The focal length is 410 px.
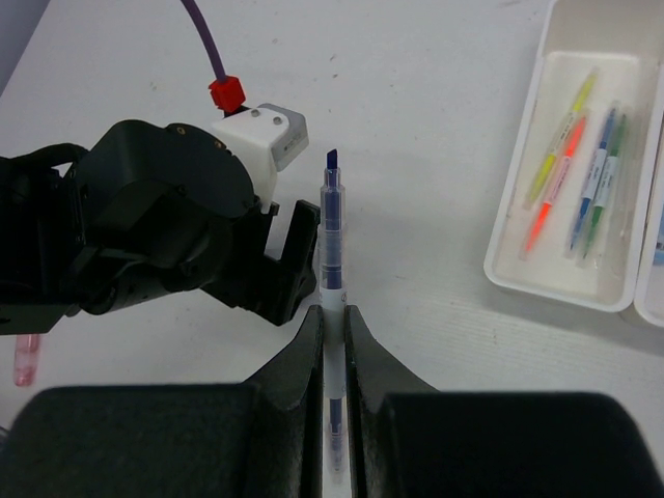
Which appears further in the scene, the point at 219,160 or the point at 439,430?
the point at 219,160

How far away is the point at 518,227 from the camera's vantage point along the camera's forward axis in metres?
0.361

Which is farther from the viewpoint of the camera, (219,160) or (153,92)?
(153,92)

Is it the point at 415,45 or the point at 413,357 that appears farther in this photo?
the point at 415,45

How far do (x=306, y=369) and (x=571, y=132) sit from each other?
1.251 ft

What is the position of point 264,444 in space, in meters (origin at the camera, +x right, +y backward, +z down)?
(-0.008, -0.041, 0.019)

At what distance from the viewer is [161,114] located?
1.750 feet

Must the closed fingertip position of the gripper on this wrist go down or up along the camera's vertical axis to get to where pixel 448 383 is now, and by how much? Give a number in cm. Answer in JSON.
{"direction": "down", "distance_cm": 9.0}

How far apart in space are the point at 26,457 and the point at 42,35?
34.32 inches

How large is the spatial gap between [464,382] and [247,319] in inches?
8.49

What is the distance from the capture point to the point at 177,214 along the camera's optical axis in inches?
7.61

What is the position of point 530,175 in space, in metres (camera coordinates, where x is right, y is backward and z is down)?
(0.174, -0.370, -0.073)

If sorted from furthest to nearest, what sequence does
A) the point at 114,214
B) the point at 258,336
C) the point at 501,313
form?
the point at 258,336 > the point at 501,313 > the point at 114,214

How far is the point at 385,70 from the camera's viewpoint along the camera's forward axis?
17.90 inches

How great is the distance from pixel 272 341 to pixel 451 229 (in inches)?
8.00

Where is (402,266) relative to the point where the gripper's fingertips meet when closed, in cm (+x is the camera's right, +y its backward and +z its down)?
(6.0, -23.6, -0.8)

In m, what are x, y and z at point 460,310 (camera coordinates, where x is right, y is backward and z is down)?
(0.106, -0.359, 0.049)

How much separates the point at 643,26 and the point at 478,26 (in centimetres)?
15.1

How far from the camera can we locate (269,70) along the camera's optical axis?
503 millimetres

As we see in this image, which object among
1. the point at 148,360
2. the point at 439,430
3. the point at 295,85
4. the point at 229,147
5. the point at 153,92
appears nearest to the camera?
the point at 439,430

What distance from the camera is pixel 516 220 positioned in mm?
363

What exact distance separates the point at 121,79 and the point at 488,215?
53.6cm

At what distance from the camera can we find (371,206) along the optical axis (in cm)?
41.2

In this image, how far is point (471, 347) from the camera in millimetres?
348

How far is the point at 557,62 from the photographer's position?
395mm

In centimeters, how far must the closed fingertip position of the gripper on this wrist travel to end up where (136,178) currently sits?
9.9

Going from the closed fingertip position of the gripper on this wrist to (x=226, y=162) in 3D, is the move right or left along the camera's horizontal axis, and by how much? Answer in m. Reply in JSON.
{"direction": "left", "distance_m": 0.058}
